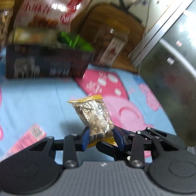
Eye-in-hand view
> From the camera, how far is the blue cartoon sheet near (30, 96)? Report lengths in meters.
0.183 m
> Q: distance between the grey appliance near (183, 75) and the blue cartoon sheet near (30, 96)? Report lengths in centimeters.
62.0 cm
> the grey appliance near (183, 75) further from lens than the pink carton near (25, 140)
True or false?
true
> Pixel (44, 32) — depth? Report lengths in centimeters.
25.1 cm
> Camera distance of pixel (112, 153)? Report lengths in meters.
0.130 m
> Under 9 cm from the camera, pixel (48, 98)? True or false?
false
